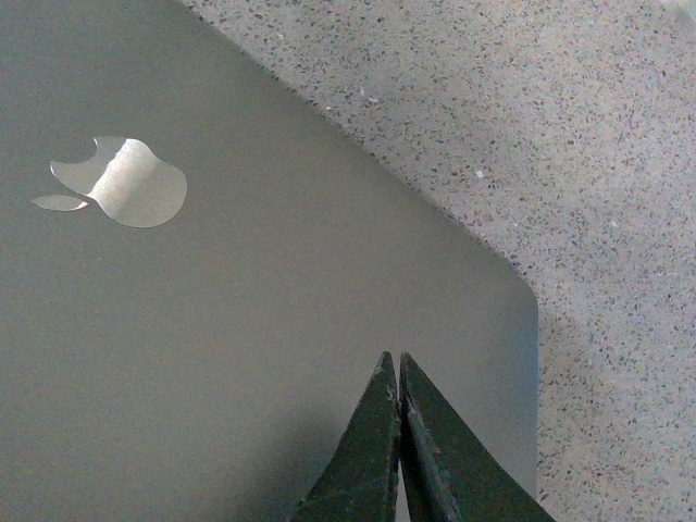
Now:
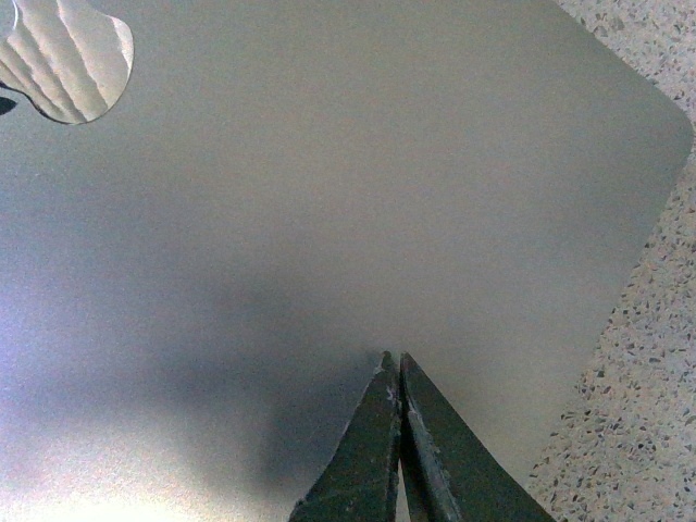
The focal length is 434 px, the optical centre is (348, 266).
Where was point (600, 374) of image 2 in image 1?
hidden
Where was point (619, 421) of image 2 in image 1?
hidden
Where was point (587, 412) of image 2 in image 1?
hidden
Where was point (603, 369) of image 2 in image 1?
hidden
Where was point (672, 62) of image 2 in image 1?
[528, 245]
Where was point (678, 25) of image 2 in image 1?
[531, 220]
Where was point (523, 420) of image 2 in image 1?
hidden
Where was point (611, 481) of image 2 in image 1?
out of view
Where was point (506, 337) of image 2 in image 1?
hidden
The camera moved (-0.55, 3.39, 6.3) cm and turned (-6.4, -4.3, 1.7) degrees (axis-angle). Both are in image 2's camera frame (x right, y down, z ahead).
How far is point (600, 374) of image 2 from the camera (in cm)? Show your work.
Match in image 1: hidden, so can't triangulate
Estimated depth ≈ 14.8 cm
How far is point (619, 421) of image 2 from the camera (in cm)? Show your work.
Match in image 1: hidden, so can't triangulate
Estimated depth ≈ 14.9 cm
